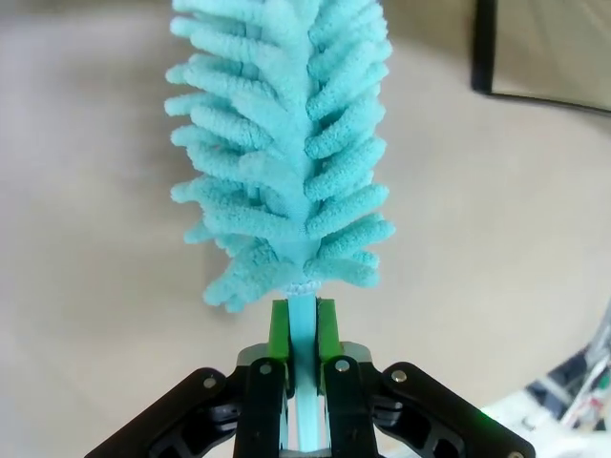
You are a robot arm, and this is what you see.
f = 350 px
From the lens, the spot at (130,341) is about 7 inches away.
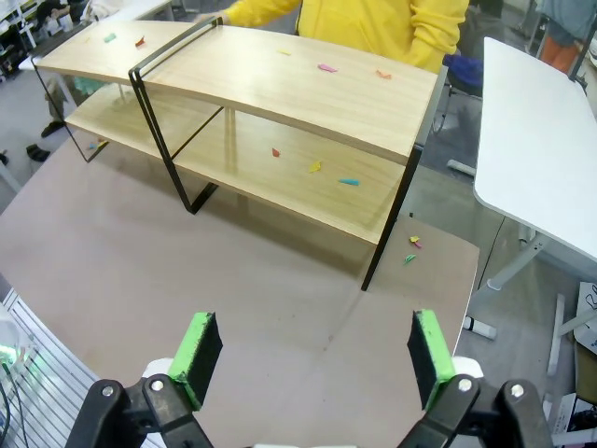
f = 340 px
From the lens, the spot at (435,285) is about 25 inches away.
